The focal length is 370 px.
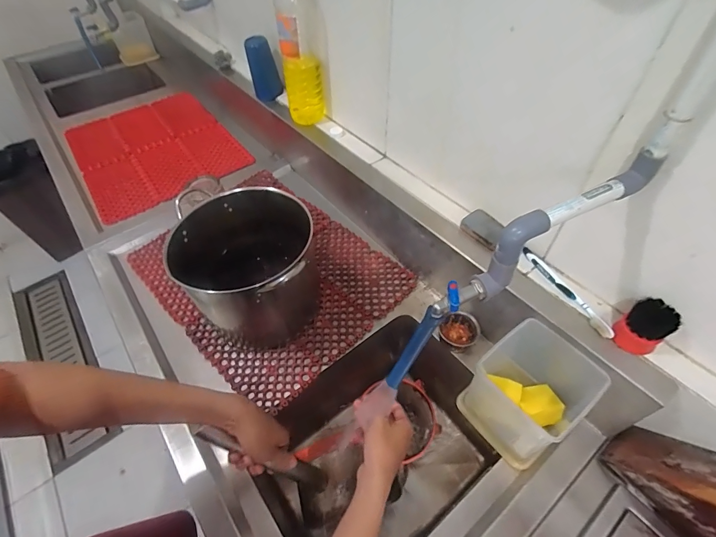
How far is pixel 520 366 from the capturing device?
654mm

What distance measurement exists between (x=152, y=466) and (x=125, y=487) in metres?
0.12

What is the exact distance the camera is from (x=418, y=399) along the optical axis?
906 millimetres

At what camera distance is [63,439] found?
1524mm

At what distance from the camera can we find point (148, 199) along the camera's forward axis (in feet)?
3.71

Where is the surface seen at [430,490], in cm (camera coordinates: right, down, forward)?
(16.2, 49.5, 82.6)

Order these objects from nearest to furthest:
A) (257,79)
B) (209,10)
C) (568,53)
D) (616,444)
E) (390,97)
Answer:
(568,53)
(616,444)
(390,97)
(257,79)
(209,10)

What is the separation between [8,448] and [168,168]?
4.807 feet

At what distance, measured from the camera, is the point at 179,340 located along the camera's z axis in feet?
2.73

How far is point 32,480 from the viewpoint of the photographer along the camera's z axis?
157.4 centimetres

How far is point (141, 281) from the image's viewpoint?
0.89m

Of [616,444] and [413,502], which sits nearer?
[616,444]

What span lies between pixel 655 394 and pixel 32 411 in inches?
28.92

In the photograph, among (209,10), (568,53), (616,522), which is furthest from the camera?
(209,10)

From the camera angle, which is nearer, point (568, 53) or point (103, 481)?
point (568, 53)

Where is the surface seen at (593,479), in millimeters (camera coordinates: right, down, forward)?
(359, 321, 566)

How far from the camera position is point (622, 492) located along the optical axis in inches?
21.68

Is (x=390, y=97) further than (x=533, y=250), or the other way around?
(x=390, y=97)

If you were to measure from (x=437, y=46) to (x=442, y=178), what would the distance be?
23.2 cm

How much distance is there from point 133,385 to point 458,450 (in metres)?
0.71

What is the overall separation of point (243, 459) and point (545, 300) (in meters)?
0.51

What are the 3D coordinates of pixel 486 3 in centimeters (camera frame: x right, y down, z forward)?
(17.2, -35.4, 49.6)

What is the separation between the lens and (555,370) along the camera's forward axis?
605 millimetres
